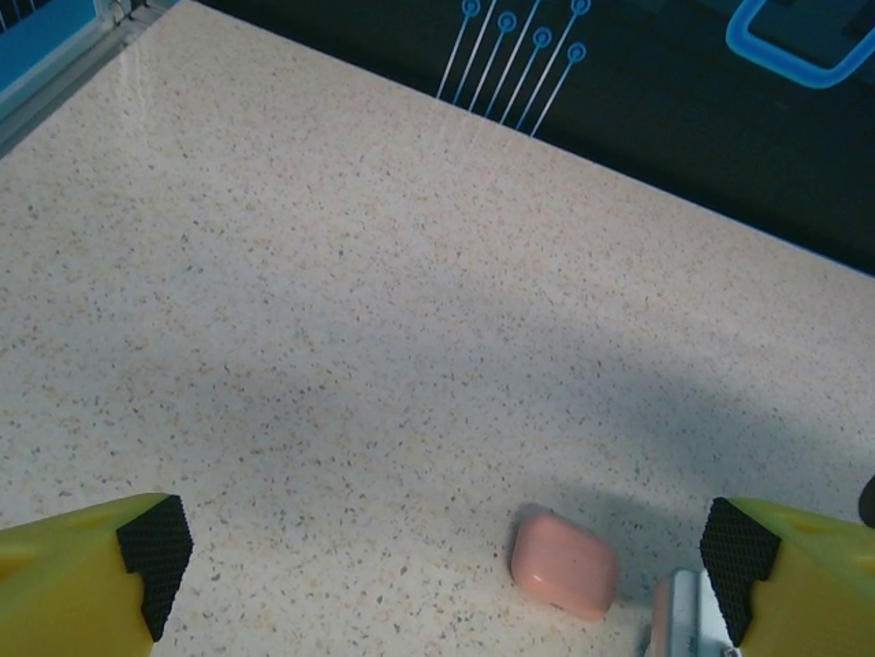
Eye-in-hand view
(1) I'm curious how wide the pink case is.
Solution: It measures about 6.0cm.
